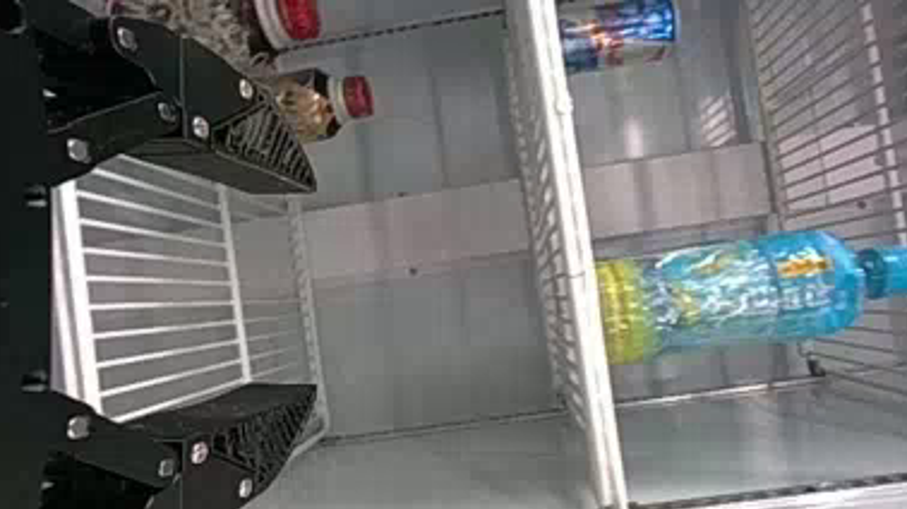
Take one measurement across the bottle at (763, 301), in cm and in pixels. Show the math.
Actual size ≈ 5.9 cm
Opposite edges: (755, 242), (769, 339)
Apparent size = √((769 - 755)² + (339 - 242)²) = 98 px
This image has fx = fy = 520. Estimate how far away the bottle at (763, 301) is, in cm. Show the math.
Distance from the camera = focal length × actual size / apparent size = 520 × 5.9 / 98 = 31.3 cm
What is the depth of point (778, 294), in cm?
29.8
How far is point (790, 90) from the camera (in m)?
0.568
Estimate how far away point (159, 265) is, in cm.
61.1
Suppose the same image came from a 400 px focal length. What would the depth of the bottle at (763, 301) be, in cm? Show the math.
Distance from the camera = focal length × actual size / apparent size = 400 × 5.9 / 98 = 24.1 cm
